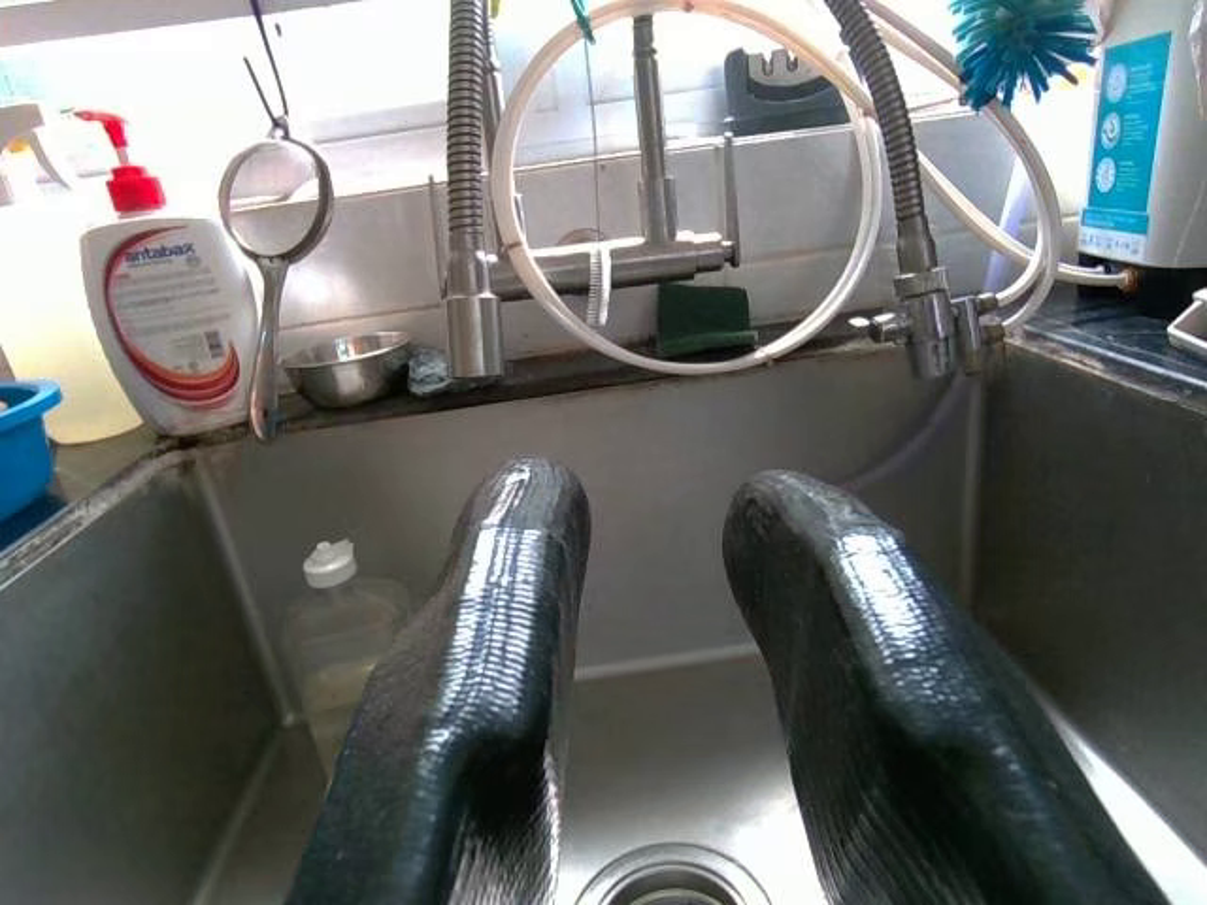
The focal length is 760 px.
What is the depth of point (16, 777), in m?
0.31
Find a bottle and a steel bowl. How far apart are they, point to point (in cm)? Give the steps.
Bottle: pixel (165, 274), depth ≈ 44.5 cm
Steel bowl: pixel (342, 372), depth ≈ 47.1 cm
Gap in the image plane ≈ 11.1 cm
Depth gap = 47.1 − 44.5 = 2.6 cm
Distance = √(gap in the image plane² + depth gap²) = √(11.1² + 2.6²) = 11.4 cm
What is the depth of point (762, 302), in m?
0.53
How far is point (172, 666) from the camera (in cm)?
42.5
